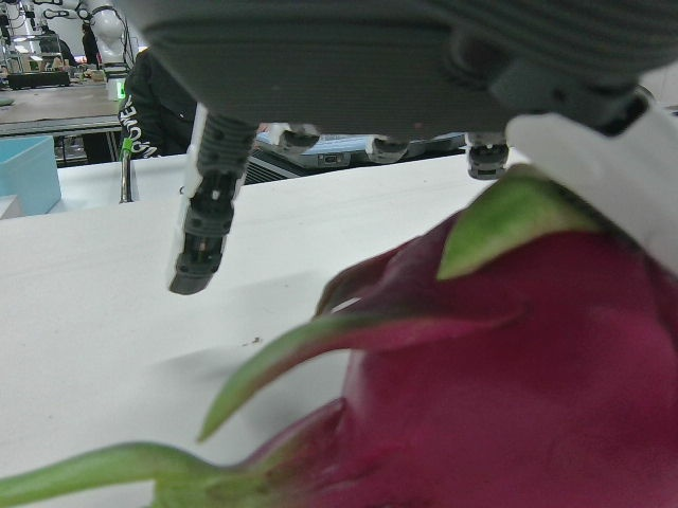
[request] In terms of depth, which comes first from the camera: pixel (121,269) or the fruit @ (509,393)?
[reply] fruit @ (509,393)
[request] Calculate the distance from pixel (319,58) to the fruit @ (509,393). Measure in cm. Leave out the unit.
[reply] 7.2
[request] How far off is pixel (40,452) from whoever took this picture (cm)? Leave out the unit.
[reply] 18.7
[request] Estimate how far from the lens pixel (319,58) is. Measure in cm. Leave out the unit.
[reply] 8.2
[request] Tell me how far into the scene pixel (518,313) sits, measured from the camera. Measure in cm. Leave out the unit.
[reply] 9.6
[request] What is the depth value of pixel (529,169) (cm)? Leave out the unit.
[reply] 9.8
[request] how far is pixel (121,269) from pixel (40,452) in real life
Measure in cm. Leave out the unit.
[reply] 17.5
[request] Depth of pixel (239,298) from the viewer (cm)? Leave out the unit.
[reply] 29.7
